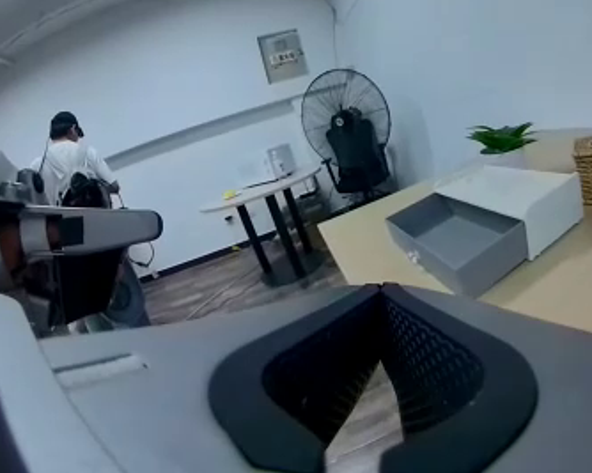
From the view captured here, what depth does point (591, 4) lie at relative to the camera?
10.57 inches

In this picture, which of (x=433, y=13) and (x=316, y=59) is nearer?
(x=433, y=13)

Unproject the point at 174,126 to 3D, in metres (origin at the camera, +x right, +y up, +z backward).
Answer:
(-1.379, 1.101, -2.816)

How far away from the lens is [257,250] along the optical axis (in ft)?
7.999

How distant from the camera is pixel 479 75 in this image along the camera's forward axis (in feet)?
3.059

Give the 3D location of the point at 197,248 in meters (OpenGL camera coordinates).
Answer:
(-1.148, -0.169, -3.322)

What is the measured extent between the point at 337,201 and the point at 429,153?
1397mm

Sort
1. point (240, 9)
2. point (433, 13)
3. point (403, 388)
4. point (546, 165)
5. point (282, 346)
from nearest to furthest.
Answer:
point (282, 346) → point (403, 388) → point (546, 165) → point (433, 13) → point (240, 9)

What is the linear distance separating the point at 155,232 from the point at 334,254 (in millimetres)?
419

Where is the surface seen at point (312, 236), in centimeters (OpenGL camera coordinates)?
(16.3, -0.3, -275.7)

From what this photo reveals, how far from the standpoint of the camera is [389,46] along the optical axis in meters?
1.638

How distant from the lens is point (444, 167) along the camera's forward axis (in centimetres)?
166.6

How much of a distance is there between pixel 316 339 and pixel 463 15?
1509 mm

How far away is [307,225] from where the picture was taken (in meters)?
2.932

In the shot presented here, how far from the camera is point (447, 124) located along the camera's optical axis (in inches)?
54.77

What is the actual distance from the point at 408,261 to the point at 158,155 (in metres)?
3.176

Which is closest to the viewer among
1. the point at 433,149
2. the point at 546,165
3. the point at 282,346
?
the point at 282,346

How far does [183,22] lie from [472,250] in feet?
11.452

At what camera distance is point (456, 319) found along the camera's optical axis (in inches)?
2.84

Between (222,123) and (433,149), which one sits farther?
(222,123)

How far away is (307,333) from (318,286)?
1.925 m

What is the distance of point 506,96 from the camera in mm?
838

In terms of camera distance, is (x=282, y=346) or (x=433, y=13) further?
(x=433, y=13)
